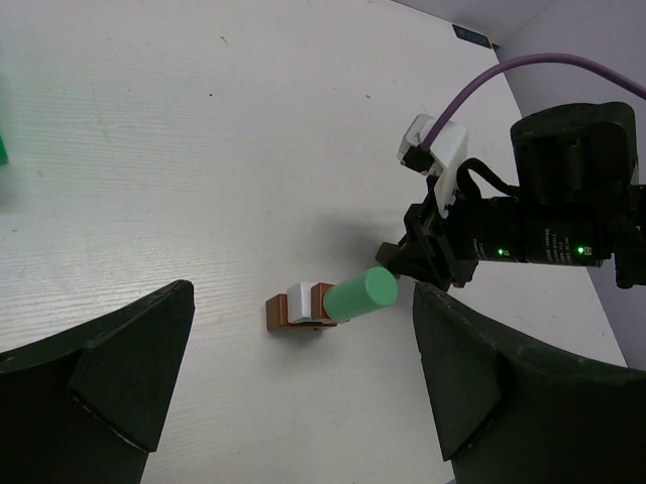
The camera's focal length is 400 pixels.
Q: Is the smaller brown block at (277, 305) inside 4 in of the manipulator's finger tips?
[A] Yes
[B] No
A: B
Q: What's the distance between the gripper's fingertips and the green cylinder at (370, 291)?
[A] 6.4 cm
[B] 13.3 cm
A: B
